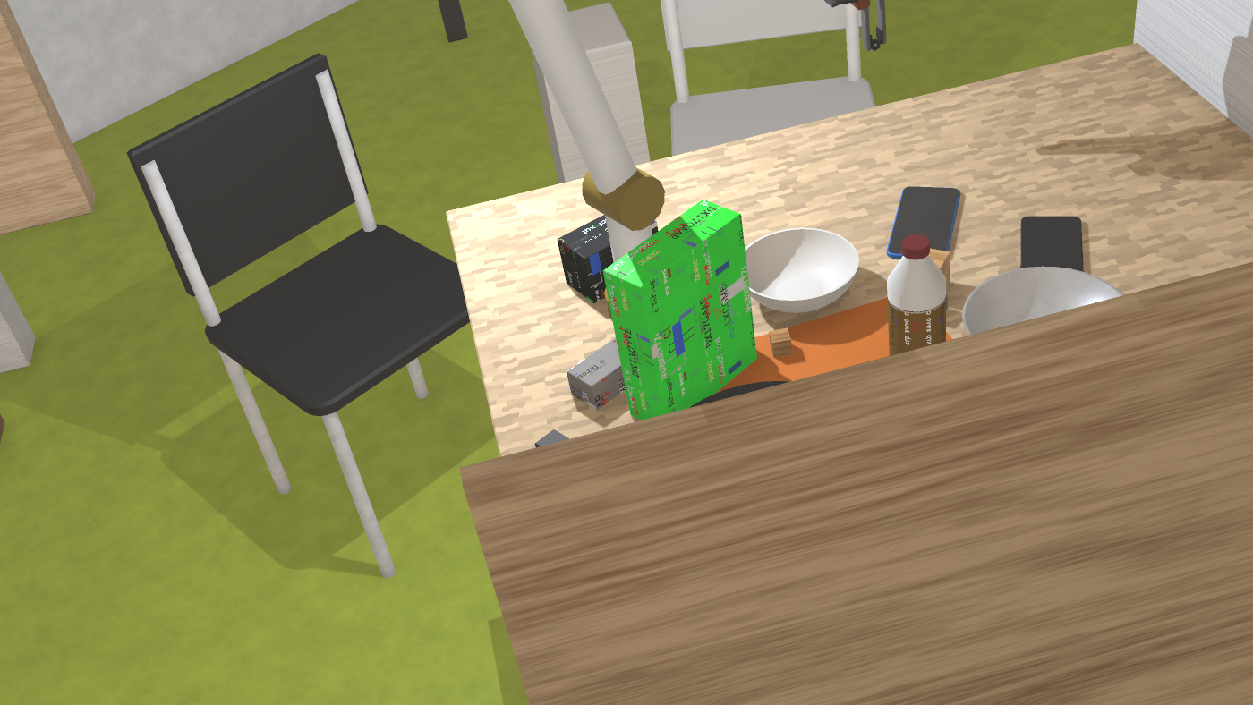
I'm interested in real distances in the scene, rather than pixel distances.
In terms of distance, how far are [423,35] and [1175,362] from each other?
3.93 m

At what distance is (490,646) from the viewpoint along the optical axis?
255.4 centimetres

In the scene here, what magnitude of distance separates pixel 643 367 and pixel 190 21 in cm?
347.3

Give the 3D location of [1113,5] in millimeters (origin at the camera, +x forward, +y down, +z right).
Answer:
(4091, -1024, 1439)

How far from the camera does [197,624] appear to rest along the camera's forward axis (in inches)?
106.45

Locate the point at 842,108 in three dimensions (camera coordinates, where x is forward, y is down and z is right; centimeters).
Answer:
(296.0, -52.1, 46.2)

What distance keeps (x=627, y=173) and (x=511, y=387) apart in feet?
0.98

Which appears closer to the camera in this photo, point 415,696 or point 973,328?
point 973,328

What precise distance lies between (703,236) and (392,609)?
1.41 metres

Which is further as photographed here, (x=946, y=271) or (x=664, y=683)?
(x=946, y=271)

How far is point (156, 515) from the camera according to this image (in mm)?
2965

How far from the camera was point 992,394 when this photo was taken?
0.97m

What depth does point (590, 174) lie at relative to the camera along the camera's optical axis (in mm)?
1663

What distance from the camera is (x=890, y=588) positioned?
3.513ft

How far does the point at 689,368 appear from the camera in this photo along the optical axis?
1.57m

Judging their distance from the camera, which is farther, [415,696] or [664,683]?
[415,696]

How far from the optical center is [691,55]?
4233 mm

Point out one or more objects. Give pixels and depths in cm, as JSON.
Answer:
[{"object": "bottle", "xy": [916, 299], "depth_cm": 151.5}, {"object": "phone", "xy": [924, 217], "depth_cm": 182.7}]
